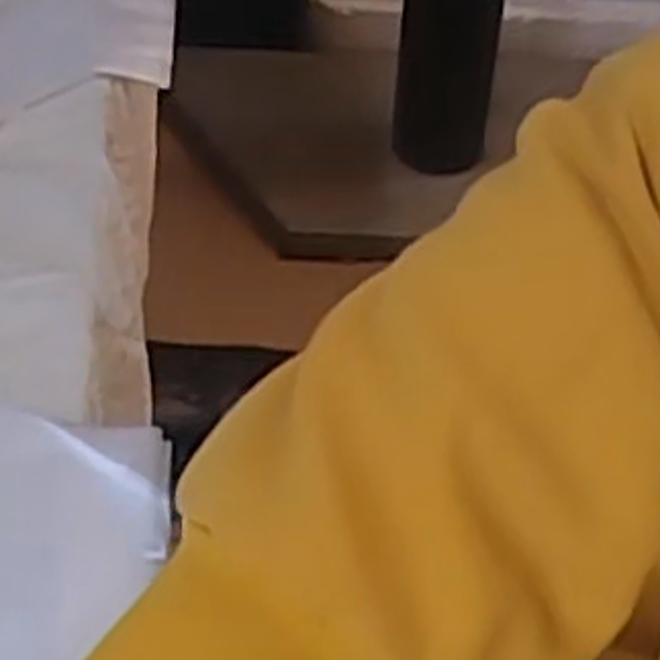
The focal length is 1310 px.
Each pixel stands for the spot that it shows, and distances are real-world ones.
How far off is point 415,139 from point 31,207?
386 millimetres

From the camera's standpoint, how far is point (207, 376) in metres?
0.81

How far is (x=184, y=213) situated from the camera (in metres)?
0.81

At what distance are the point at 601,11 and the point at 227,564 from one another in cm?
71.7

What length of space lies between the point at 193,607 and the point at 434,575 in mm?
58

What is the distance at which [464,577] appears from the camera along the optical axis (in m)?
0.29

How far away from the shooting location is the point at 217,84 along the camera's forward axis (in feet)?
3.01

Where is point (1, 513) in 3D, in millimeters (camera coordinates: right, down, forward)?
(-109, 61, 426)

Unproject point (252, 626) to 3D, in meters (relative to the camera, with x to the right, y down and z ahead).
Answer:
(-0.018, 0.068, 0.294)

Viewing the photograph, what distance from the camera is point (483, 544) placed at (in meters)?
0.30

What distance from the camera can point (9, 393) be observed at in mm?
460

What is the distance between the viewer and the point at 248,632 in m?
0.29

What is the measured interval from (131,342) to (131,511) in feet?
0.33

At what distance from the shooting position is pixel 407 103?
843mm

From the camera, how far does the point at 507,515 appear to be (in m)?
0.31

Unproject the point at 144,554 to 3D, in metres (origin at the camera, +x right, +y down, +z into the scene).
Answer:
(-0.059, 0.071, 0.410)
